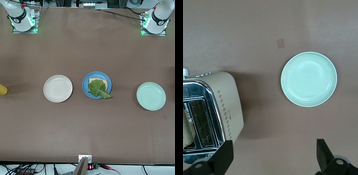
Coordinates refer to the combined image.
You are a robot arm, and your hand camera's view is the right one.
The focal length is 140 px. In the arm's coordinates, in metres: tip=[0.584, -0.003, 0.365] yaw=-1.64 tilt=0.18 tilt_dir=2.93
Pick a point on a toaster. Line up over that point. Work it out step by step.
Toaster: pixel (227, 105)
Spot straight below the gripper: (284, 80)
Gap right in the picture ≈ -0.167 m
Gap up in the picture ≈ -0.051 m
Picture right, in the arm's axes = (cos(yaw), sin(yaw)) = (cos(-1.64), sin(-1.64)) = (-0.069, -0.998)
Picture up, in the arm's axes = (-sin(yaw), cos(yaw)) = (0.998, -0.069)
Move = gap right × picture right + gap up × picture up = -0.167 × (-0.069, -0.998) + (-0.051) × (0.998, -0.069) = (-0.039, 0.170) m
Goal = tip + move = (0.584, -0.003) + (-0.039, 0.170) = (0.545, 0.167) m
Length of the move = √((-0.039)² + 0.170²) = 0.174 m
Already lined up (within 0.02 m)? 0.174 ≥ 0.02, so no
